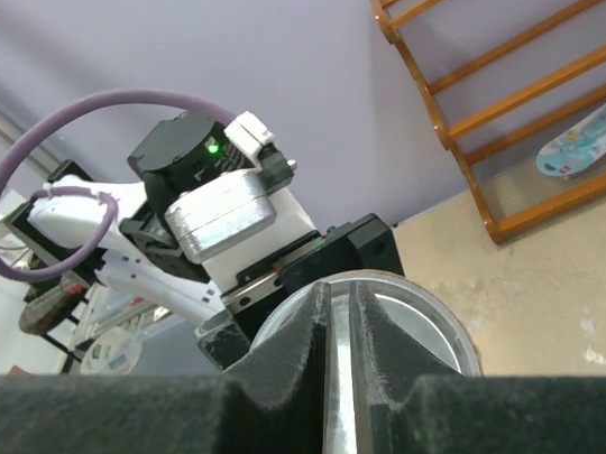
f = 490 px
farther of the point at [387, 294] and the point at [356, 46] ... The point at [356, 46].
the point at [74, 216] observed depth ... 46 cm.
estimated depth of the point at [36, 232] ... 52 cm.
farther from lens, the point at [148, 66] or the point at [73, 431] ... The point at [148, 66].
the point at [398, 390] depth value ... 7 cm.
the point at [36, 232] → the point at [356, 46] length ... 44 cm.
